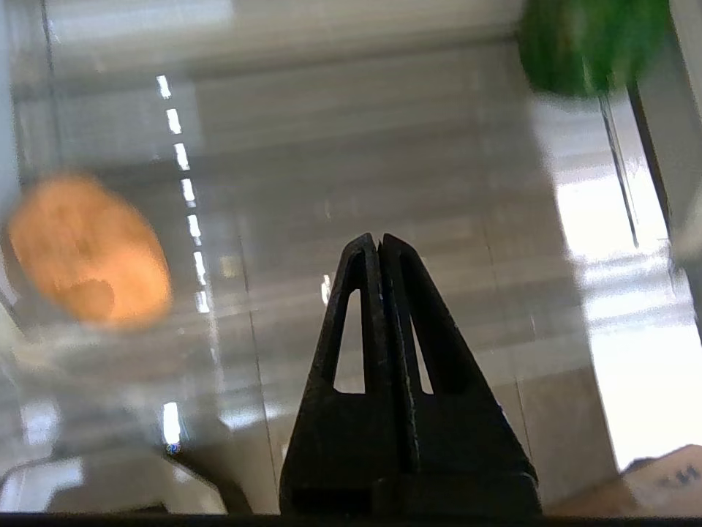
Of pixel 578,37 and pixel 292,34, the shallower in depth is pixel 578,37.
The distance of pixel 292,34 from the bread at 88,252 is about 9.1 inches.
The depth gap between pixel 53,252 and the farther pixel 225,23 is 4.4 inches.
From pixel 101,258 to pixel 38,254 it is 1.2 inches.
